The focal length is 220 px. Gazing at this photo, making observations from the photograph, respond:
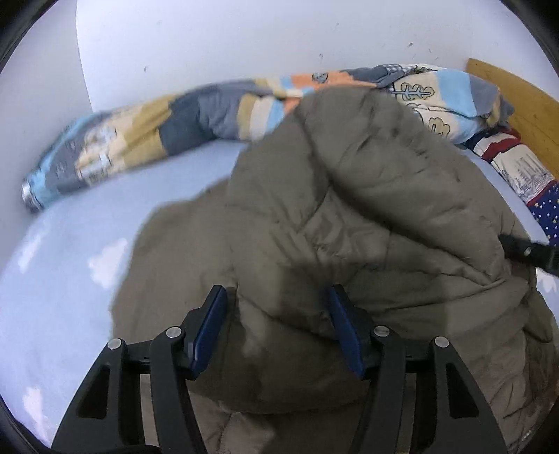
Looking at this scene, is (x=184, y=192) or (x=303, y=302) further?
(x=184, y=192)

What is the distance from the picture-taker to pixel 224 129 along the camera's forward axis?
41.6 centimetres

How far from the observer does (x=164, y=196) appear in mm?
324

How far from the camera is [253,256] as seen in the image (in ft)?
0.390

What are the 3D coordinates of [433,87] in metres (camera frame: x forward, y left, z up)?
(0.377, -0.435, 0.413)

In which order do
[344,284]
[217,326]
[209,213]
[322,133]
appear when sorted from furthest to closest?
1. [209,213]
2. [322,133]
3. [344,284]
4. [217,326]

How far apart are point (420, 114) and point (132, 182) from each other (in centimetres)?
67.4

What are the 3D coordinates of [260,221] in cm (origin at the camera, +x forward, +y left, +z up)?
(13.1, 1.1, 0.8)

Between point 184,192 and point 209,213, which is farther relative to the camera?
point 184,192

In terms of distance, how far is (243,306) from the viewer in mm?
112

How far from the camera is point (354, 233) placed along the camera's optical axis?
123 millimetres

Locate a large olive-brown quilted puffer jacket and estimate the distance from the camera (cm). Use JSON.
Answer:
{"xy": [349, 217], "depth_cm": 12.9}

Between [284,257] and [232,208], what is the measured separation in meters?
0.058

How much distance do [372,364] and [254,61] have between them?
92.7cm

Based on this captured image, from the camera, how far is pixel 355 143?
122 millimetres

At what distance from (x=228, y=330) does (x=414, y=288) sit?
10.4cm

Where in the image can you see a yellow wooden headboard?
(517, 105)

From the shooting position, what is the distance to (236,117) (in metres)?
0.384

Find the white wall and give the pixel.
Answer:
[210, 42]

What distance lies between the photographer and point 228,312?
0.364 ft
